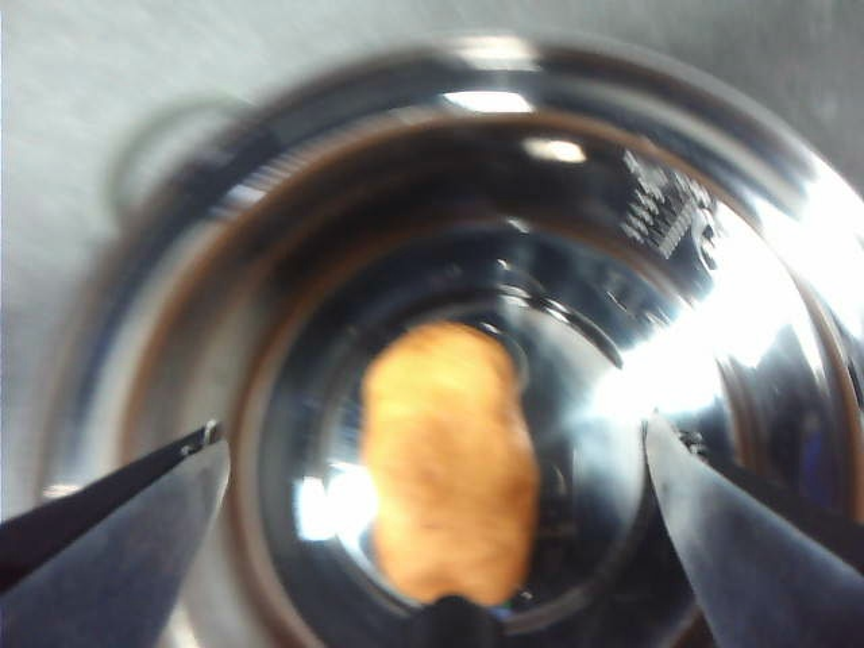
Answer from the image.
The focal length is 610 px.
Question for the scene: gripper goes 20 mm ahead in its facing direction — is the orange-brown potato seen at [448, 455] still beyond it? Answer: Yes
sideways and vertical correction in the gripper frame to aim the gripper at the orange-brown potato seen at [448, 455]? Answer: Right 2 mm, down 32 mm
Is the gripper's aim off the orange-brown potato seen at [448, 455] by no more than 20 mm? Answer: No
